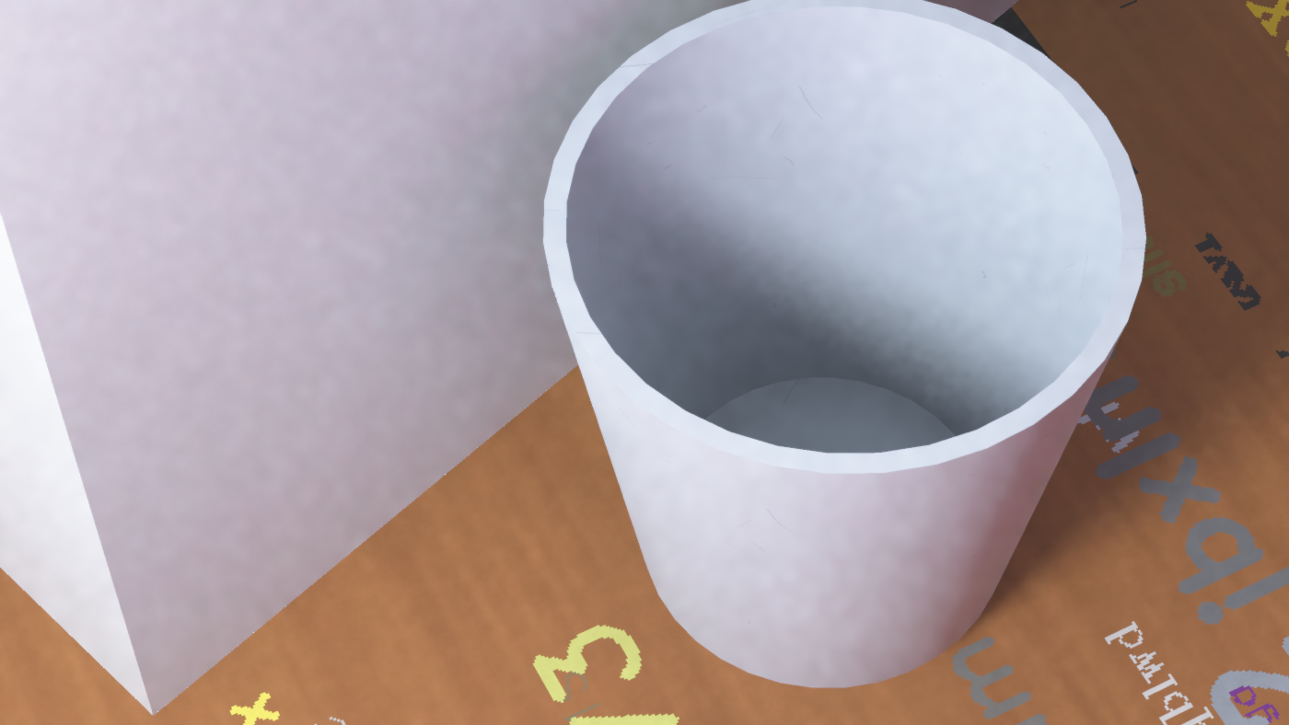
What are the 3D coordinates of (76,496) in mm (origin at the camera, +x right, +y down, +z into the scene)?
(-75, 18, 419)

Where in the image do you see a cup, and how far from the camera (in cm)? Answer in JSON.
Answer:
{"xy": [839, 316], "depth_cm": 48.3}

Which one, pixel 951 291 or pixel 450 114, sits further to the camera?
pixel 951 291

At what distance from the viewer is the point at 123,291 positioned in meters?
0.392

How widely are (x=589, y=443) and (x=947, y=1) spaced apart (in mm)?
97

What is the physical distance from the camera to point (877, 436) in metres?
0.487

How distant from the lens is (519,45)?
427 mm

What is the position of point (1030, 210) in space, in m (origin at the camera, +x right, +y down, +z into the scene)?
(0.054, -0.021, 0.446)

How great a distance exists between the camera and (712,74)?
44.1 cm

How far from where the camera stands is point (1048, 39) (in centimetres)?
53.6

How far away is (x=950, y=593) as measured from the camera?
1.459 ft

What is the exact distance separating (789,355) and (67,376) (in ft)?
0.438

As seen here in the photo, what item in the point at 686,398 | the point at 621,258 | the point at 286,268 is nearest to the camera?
the point at 286,268

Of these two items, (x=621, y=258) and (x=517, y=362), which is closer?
(x=621, y=258)

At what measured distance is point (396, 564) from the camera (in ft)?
1.575

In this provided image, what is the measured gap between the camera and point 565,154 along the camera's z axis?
0.424 meters

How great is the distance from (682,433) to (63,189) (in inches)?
3.30

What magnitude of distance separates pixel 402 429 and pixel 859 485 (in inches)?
3.73
